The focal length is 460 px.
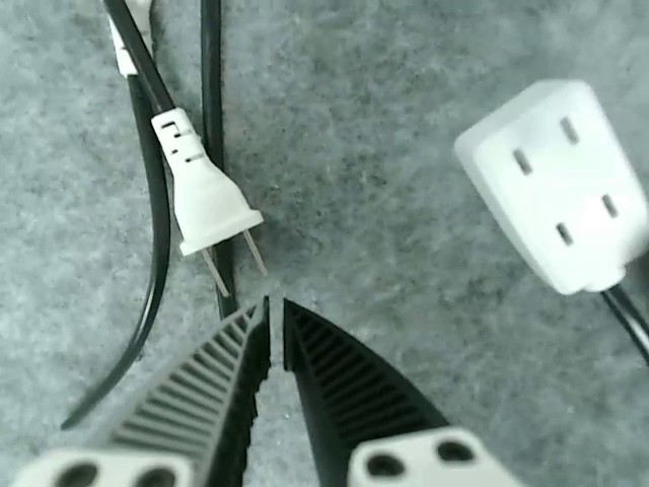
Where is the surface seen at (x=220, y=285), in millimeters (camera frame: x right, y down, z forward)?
(-24, 12, 118)

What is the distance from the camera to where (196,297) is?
0.124 metres

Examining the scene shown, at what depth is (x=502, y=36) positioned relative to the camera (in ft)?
0.349

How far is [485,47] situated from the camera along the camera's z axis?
0.107m

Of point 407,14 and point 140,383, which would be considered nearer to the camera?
point 407,14

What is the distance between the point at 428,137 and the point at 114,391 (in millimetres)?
109

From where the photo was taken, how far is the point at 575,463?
0.404 feet

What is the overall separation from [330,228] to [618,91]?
0.075 meters

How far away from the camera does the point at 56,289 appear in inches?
5.01

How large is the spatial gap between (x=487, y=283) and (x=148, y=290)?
0.089 metres

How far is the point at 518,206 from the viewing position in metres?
0.095

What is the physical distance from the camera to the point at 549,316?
117mm

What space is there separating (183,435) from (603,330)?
103 mm

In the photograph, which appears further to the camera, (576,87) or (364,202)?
(364,202)

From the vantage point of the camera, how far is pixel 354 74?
111 mm

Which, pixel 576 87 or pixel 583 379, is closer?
pixel 576 87

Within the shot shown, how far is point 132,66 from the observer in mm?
112

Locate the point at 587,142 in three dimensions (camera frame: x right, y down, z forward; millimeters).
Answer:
(53, -19, 90)

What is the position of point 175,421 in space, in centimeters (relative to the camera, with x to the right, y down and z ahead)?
(-2.3, 3.1, 7.8)

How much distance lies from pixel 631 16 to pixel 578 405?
0.095m
